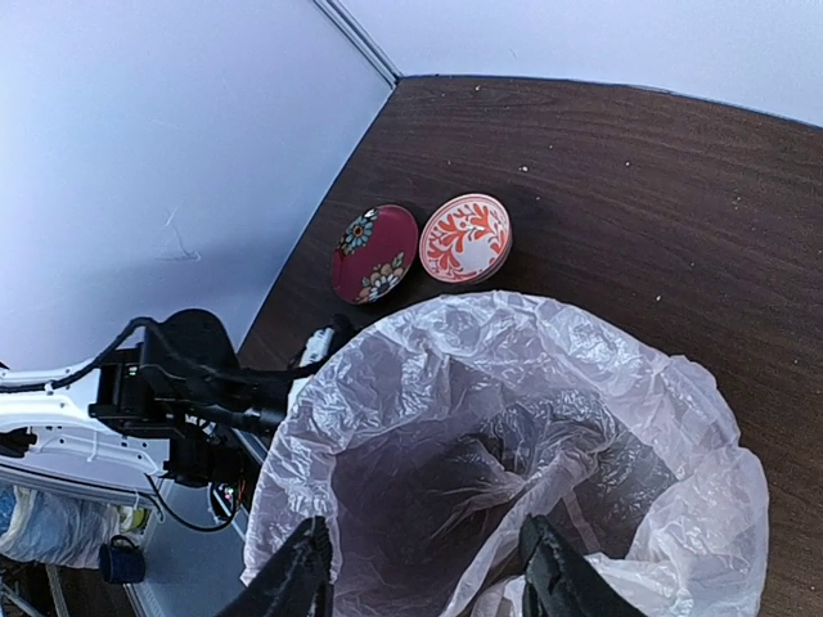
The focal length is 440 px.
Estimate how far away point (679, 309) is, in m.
0.38
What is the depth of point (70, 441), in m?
0.39
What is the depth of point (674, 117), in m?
0.45
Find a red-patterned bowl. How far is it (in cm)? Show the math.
Position in the image: (376, 251)
Endpoints: (344, 298), (404, 208)
Size in pixels = √((404 − 344)² + (298 − 208)²) = 108 px
Actual size ≈ 15.4 cm
Depth = focal length × actual size ÷ size in pixels = 440 × 15.4 ÷ 108 = 62.7 cm
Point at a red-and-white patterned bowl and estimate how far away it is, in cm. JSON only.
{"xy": [467, 237], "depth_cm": 53.5}
